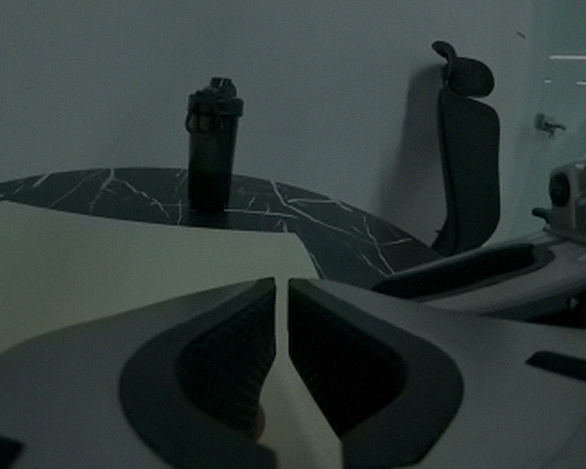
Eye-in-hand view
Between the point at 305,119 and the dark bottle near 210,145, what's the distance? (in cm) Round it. 51 centimetres
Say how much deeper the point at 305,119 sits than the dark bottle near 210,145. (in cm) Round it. 43 centimetres
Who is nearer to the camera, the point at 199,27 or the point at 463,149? the point at 199,27
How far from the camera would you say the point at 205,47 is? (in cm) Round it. 61 centimetres
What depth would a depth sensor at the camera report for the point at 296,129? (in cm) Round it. 79 centimetres
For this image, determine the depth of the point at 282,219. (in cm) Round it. 45 centimetres
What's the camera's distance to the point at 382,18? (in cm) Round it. 69 centimetres
